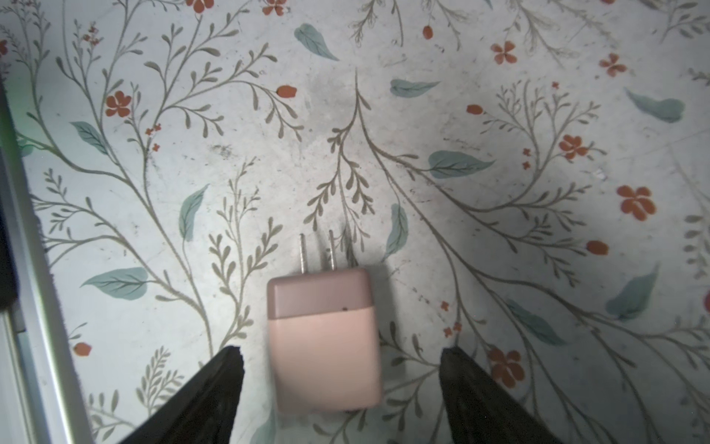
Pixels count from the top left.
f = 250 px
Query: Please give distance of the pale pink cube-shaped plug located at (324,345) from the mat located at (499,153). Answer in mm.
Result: 119 mm
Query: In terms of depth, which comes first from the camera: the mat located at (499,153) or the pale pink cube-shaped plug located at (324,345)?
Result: the pale pink cube-shaped plug
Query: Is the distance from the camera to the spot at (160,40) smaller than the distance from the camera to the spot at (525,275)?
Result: no
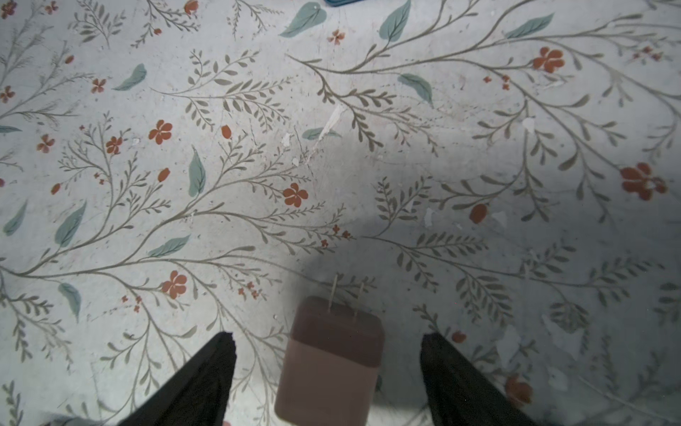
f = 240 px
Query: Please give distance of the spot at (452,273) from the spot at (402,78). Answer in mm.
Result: 111 mm
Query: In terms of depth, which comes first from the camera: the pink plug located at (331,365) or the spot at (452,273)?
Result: the pink plug located at (331,365)
